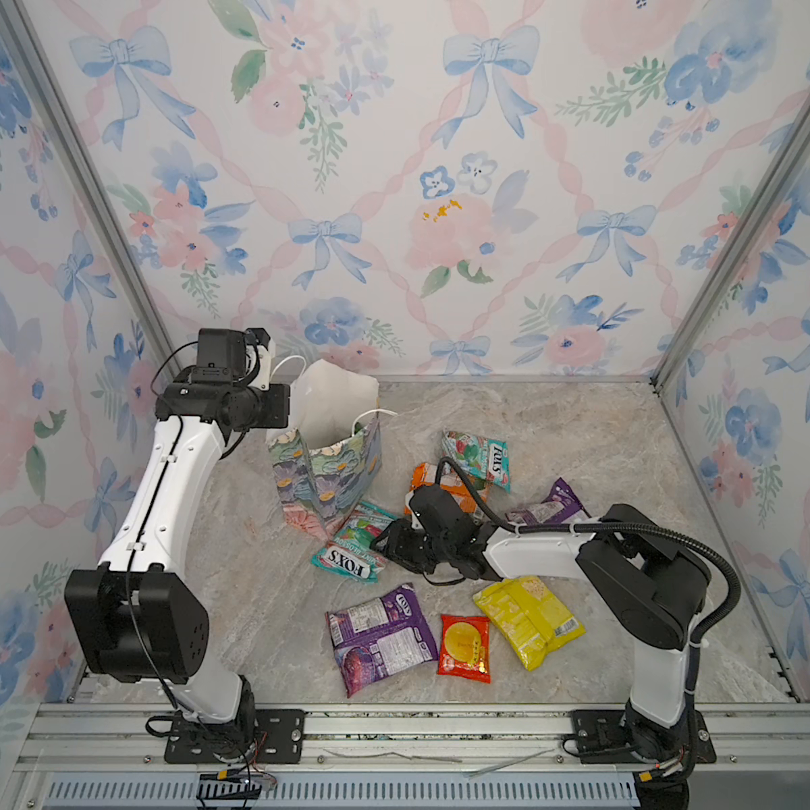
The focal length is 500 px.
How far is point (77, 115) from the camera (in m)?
0.819
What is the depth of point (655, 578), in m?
0.520
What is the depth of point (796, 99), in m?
0.806
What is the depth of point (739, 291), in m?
0.999
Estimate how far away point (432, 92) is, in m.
0.811
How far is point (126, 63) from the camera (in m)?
0.768
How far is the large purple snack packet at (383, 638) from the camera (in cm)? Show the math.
Opposite edges: (336, 654), (430, 622)
True span ≈ 16.4 cm
Span in pixels = √((430 − 336)² + (654 − 622)²) = 99 px
Depth = focal length × true span / span in pixels = 500 × 16.4 / 99 = 82.8 cm
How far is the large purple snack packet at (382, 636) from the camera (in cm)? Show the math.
Opposite edges: (369, 599), (394, 674)
True span ≈ 12.2 cm
Span in pixels = √((394 − 369)² + (674 − 599)²) = 79 px
Depth = focal length × true span / span in pixels = 500 × 12.2 / 79 = 77.2 cm
